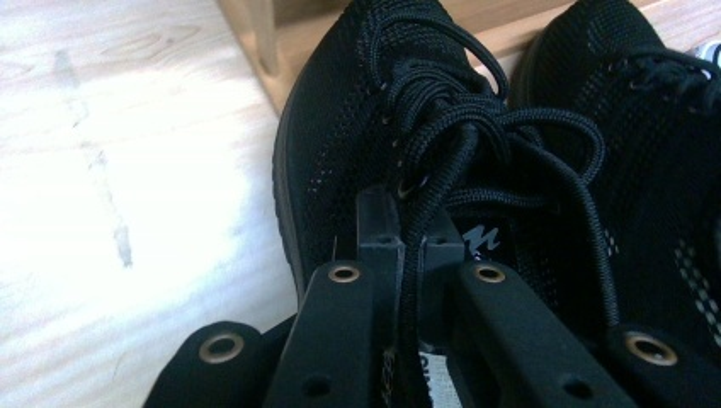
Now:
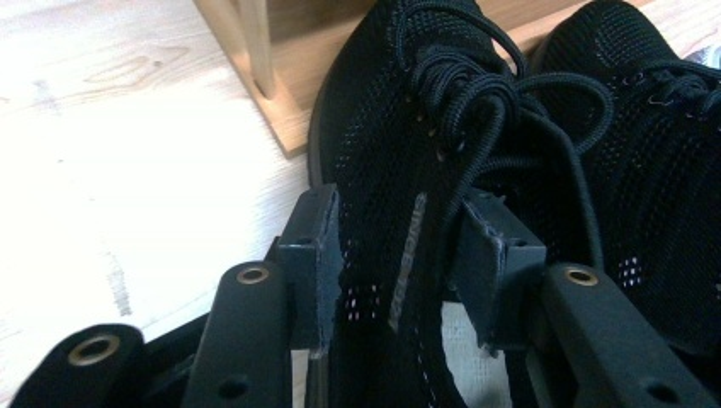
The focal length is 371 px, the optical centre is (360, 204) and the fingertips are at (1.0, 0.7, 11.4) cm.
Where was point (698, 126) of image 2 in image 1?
[672, 107]
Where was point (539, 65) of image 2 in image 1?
[534, 57]
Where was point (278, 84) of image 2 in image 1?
[281, 64]
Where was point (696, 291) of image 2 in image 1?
[658, 259]
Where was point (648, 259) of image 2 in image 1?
[617, 231]
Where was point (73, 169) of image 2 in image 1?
[88, 133]
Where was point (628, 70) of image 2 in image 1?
[614, 57]
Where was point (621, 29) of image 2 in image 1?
[613, 21]
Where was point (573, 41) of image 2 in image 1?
[567, 33]
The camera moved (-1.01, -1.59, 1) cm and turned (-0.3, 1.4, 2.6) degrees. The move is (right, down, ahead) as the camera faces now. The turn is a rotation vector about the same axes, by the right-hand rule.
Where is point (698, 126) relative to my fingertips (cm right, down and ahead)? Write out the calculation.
In image 1: (672, 107)
Lens distortion: small
Corrected for the turn = (672, 107) rotated by (0.3, -1.4, -2.6) degrees = (653, 93)
Parallax in x = 653 - 698 = -45 px
Pixels from centre = 653 - 360 = 293 px
Depth = (focal length × move right - pixels from centre × move ahead) / parallax = (371 × (-1.01) - 293 × 1) / (-45) = (-374.71 - 293) / (-45) = -667.71 / (-45) = 14.8 cm
Right of the camera = (x - centre x) × depth / focal length = (698 - 360) × 14.8 / 371 = 13.5 cm
Down from the camera = (y - centre y) × depth / focal length = (126 - 204) × 14.8 / 371 = -3.1 cm
Offset = (right, down, depth) - fingertips = (13.5, -3.1, 14.8) - (1.0, 0.7, 11.4) = (12.5, -3.8, 3.4) cm
Is that point where the fingertips would close? no
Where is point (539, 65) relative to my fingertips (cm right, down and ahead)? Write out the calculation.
In image 1: (534, 57)
Lens distortion: small
Corrected for the turn = (534, 57) rotated by (0.3, -1.4, -2.6) degrees = (517, 49)
Parallax in x = 517 - 539 = -22 px
Pixels from centre = 517 - 360 = 157 px
Depth = (focal length × move right - pixels from centre × move ahead) / parallax = (371 × (-1.01) - 157 × 1) / (-22) = (-374.71 - 157) / (-22) = -531.71 / (-22) = 24.2 cm
Right of the camera ≈ 11.8 cm
Down from the camera ≈ -9.2 cm
Offset = (right, down, depth) - fingertips = (11.8, -9.2, 24.2) - (1.0, 0.7, 11.4) = (10.8, -9.9, 12.8) cm
Is that point where the fingertips would close? no
